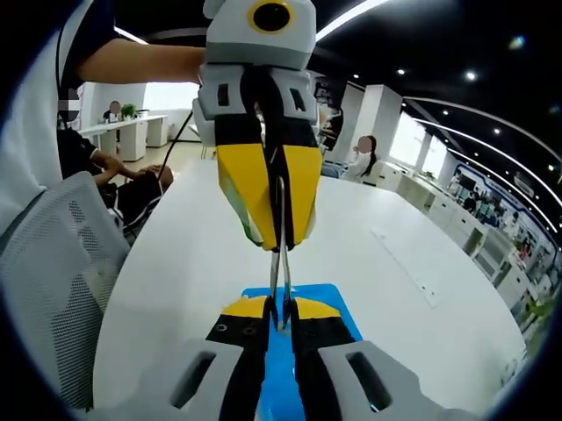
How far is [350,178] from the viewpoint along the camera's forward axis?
2019 millimetres

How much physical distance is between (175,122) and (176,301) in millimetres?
4659

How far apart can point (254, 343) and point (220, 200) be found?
42.8 cm

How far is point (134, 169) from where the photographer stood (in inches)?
81.30

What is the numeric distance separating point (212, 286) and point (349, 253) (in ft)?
0.94

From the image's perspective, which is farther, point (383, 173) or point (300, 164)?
point (383, 173)

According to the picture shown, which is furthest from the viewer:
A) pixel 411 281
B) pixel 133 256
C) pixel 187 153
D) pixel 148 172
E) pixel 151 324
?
pixel 187 153

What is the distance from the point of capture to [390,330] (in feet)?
0.72

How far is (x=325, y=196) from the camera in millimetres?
643

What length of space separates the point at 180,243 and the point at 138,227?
563 mm

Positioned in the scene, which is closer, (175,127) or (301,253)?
(301,253)

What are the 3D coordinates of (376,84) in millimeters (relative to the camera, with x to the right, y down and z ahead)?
(2192, -3052, 3131)

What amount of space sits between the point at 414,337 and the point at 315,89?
218.2 cm

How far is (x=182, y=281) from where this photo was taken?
22.7cm

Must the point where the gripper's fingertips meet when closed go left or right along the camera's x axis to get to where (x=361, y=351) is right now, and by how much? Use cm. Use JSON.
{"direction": "right", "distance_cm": 2.5}

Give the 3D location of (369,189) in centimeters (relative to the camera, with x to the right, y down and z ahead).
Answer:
(46.7, -14.0, 91.6)

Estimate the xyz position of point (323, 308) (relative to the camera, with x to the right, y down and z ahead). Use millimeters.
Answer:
(22, 50, 89)

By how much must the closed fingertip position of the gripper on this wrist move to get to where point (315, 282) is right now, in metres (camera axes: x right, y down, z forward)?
(0.051, 0.051, 0.166)

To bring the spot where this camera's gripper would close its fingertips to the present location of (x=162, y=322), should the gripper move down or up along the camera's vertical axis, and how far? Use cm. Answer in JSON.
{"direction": "down", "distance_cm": 7.0}

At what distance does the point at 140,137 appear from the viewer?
7.562ft

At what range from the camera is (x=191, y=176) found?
539 mm

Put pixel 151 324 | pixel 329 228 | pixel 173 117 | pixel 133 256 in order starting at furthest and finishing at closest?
pixel 173 117 → pixel 329 228 → pixel 133 256 → pixel 151 324

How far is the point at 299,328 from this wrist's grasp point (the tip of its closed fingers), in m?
0.05

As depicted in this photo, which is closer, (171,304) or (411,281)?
(171,304)

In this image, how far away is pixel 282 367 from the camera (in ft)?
0.52

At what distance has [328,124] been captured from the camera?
2.35m

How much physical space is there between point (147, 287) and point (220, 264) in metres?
0.13
